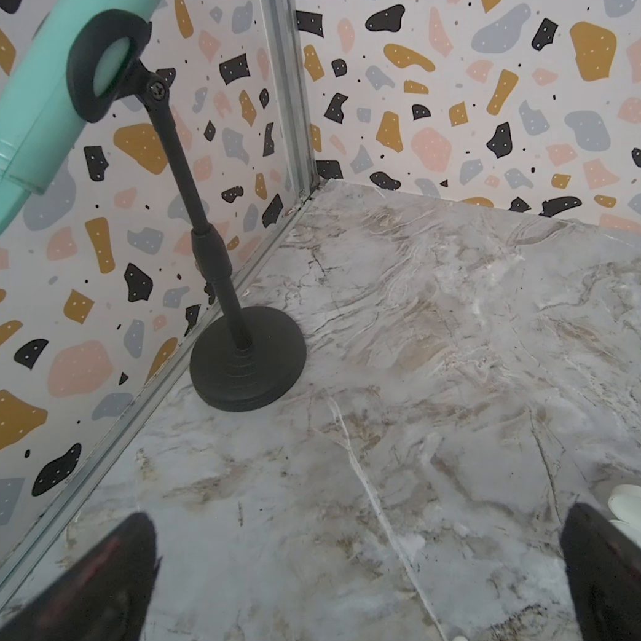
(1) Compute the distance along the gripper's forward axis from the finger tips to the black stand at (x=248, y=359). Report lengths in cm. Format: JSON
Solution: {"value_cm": 26.5}
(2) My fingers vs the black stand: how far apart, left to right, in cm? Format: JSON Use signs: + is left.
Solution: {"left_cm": 10.5}
